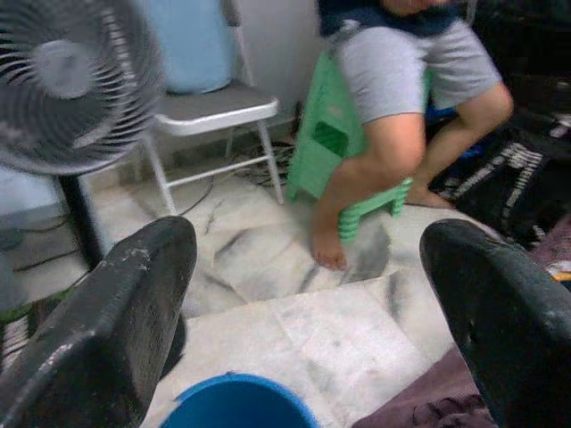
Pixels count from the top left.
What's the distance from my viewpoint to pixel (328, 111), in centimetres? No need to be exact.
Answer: The camera is 114 cm from pixel (328, 111).
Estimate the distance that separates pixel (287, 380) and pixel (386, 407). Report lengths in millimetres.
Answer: I'd say 246 mm.
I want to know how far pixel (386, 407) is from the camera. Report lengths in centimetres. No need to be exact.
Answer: Approximately 69 cm.
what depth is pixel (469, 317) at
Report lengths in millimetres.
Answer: Somewhere near 79 mm.
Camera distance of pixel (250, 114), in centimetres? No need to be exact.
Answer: Close to 109 cm.
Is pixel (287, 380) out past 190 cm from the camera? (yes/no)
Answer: no
